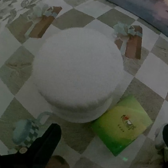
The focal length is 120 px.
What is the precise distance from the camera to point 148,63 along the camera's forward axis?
0.595 ft

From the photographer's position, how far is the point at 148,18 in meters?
0.217

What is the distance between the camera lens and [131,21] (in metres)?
0.221

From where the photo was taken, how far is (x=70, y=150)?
0.136 meters

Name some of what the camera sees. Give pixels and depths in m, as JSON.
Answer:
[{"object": "white round roll", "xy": [80, 75], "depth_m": 0.059}, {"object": "table", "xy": [157, 70], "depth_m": 0.177}]

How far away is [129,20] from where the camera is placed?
222mm

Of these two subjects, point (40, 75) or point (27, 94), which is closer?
point (40, 75)

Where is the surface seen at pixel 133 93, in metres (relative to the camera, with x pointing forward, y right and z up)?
(0.162, 0.070, -0.014)

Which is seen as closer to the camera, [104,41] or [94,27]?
[104,41]

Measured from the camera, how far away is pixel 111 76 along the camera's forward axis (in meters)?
0.059

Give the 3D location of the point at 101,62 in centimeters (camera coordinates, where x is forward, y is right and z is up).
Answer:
(6.2, 0.9, 1.2)

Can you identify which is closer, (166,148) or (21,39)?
(166,148)

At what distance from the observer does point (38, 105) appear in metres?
0.157

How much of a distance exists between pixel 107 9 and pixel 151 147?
28.3 centimetres

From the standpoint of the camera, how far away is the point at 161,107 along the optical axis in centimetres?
15.3

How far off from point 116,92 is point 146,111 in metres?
0.052

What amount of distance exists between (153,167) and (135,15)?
1.000ft

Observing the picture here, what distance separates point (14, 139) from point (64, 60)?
14.7cm
